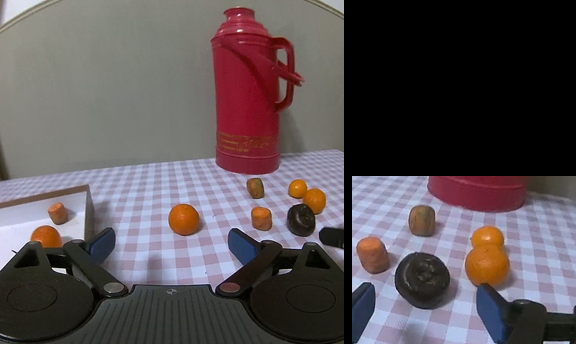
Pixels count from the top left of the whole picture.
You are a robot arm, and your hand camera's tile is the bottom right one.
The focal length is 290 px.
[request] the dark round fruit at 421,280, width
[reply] 4.5 centimeters.
